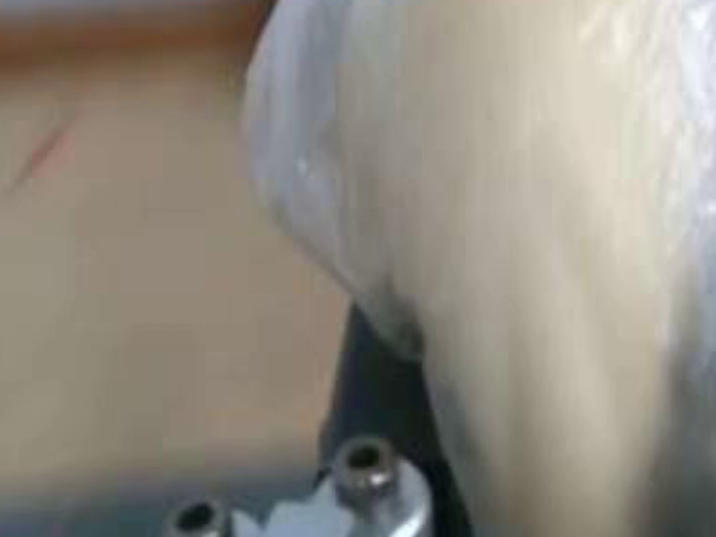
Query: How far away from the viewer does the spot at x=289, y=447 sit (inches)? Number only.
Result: 12.0
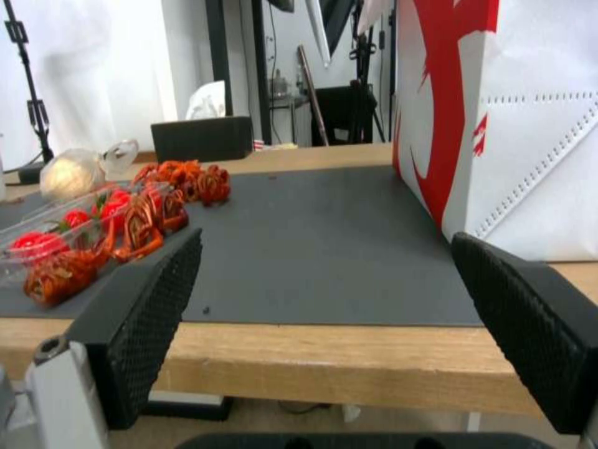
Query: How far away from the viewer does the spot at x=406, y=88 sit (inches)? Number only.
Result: 13.6
